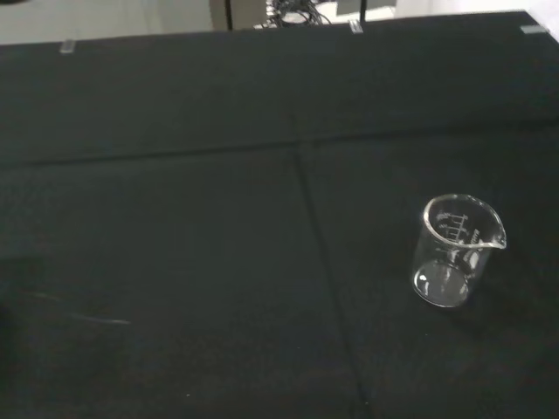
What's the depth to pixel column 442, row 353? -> It's roughly 20.9 in from the lens.
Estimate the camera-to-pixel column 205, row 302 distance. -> It's 22.8 in away.
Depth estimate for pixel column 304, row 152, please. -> Roughly 29.7 in.
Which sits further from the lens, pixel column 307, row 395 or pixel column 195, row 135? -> pixel column 195, row 135
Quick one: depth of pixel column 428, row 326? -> 21.7 in or so.
